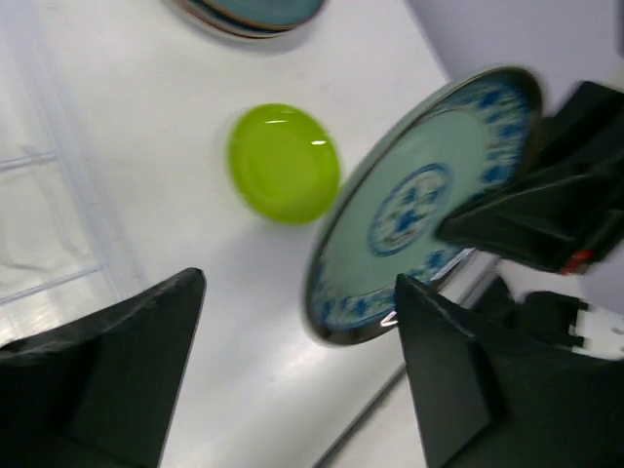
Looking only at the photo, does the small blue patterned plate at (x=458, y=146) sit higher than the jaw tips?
yes
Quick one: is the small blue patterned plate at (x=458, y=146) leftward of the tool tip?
no
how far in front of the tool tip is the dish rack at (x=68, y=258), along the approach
4.6 inches
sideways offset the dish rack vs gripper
left 8.5 inches
